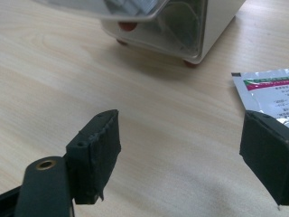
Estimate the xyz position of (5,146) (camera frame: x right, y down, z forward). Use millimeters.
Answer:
(-116, 32, 174)

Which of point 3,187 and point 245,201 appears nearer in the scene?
point 245,201

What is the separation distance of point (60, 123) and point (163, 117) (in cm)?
9.2

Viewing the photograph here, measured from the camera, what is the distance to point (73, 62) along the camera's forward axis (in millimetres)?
234

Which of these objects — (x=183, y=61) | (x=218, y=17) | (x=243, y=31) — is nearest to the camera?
(x=218, y=17)

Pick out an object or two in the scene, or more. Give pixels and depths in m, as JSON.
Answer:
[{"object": "box", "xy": [174, 27], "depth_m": 0.167}]

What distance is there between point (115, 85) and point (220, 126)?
0.110 metres

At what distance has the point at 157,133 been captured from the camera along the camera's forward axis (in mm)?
162

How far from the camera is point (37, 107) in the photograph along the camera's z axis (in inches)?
7.80

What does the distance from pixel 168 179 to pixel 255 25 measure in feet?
0.740

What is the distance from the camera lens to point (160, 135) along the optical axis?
6.30 inches

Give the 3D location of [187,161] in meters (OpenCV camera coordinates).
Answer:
(0.032, 0.039, 0.143)

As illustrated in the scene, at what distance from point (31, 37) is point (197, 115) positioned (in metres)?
0.251

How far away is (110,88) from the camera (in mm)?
200

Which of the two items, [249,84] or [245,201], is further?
[249,84]

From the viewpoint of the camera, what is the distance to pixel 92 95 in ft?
0.651

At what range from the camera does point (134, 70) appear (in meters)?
0.213

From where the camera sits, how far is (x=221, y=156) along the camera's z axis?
14.1 centimetres
